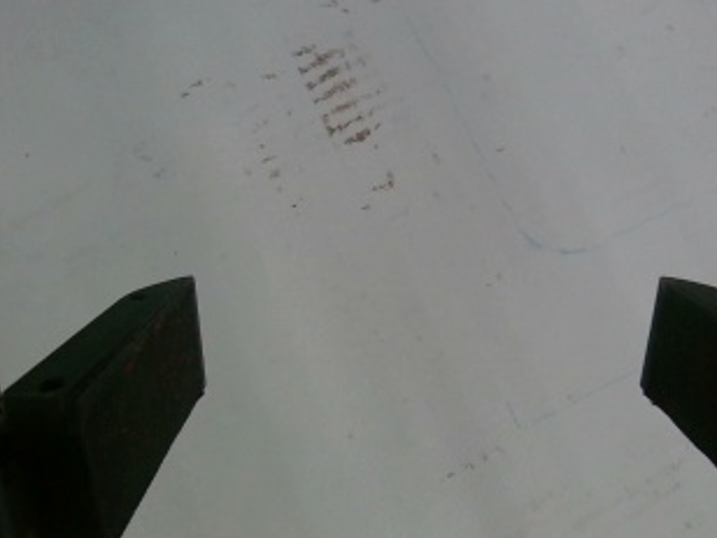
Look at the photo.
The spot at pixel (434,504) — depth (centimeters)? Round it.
It's about 27 centimeters away.
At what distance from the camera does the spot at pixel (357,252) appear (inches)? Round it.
I'd estimate 11 inches.
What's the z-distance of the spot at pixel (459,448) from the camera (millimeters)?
Around 271 millimeters.
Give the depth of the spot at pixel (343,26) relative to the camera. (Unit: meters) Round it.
About 0.32 meters from the camera.
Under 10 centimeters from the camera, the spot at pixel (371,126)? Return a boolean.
false
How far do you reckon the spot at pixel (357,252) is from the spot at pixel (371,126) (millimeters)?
About 78 millimeters, straight-line.
